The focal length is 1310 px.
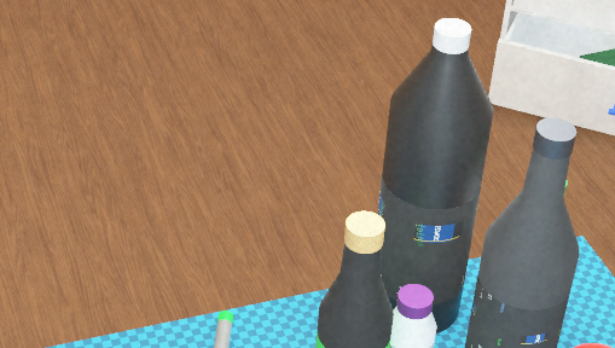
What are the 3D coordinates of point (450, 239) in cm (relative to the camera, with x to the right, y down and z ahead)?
(12.6, 5.8, 115.5)

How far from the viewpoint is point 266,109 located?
8.287 ft

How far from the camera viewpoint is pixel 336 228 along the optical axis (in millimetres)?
2261

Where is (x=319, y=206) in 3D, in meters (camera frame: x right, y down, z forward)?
(0.021, 0.056, 2.307)

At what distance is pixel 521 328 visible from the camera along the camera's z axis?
1057 millimetres

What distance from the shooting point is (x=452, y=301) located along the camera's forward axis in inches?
47.78

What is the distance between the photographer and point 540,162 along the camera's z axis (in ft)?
3.234

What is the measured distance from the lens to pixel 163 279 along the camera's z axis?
2.140 meters

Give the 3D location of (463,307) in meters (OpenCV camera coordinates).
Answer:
(0.150, 0.128, 1.258)

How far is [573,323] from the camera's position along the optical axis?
1249 mm

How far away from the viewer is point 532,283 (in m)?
1.026

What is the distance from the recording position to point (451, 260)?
1.173m
